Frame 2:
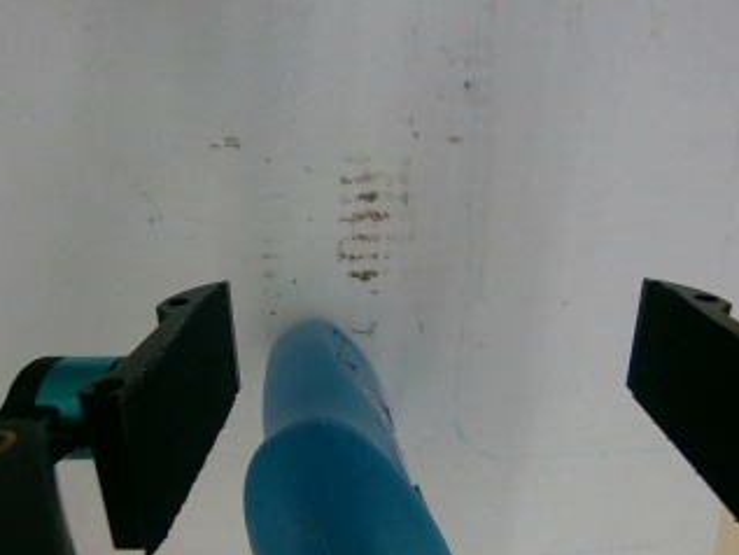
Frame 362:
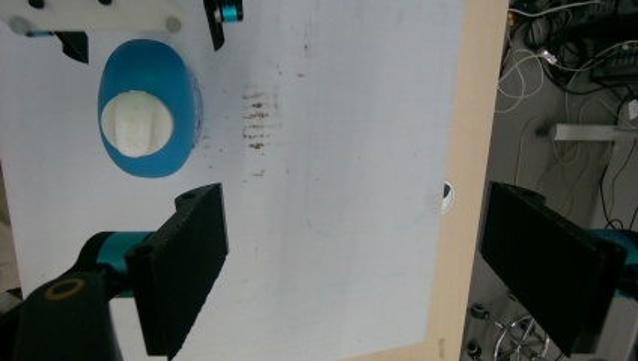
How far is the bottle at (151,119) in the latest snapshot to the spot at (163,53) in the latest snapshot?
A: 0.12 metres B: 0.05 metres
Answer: B: 0.05 metres
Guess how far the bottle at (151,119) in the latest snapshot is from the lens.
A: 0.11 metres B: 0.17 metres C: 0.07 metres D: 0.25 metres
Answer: B: 0.17 metres
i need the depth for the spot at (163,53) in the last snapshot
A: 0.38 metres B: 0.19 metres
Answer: B: 0.19 metres
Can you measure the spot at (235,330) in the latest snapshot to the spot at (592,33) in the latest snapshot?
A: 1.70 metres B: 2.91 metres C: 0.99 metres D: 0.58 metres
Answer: A: 1.70 metres
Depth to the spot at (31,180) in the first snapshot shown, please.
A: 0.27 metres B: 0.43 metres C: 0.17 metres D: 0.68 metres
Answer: A: 0.27 metres
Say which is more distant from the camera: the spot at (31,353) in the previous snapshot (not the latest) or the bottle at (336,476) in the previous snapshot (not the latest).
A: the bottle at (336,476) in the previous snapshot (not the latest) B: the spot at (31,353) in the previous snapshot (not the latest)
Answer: B: the spot at (31,353) in the previous snapshot (not the latest)
